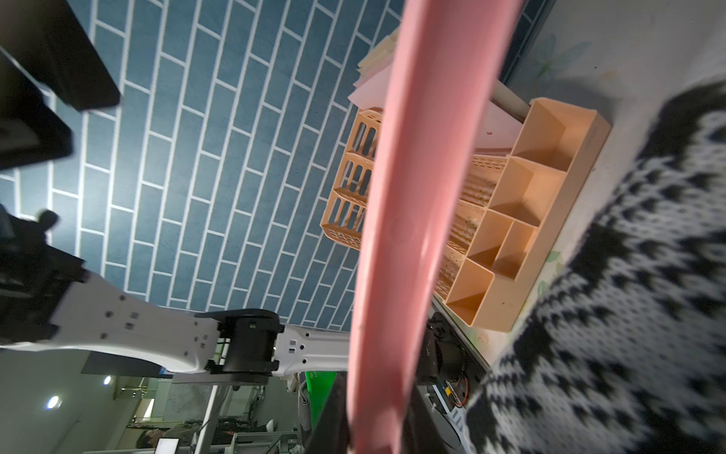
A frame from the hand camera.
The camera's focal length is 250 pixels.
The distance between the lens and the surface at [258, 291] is 65.2 centimetres.
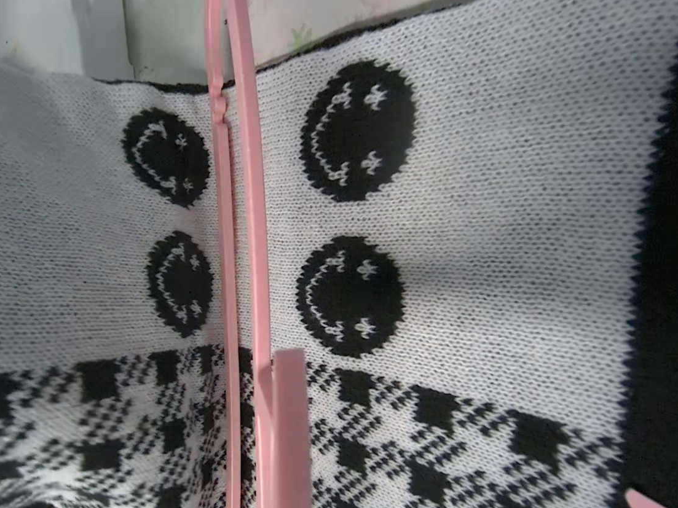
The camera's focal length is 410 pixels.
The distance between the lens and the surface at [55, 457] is 14.7 centimetres.
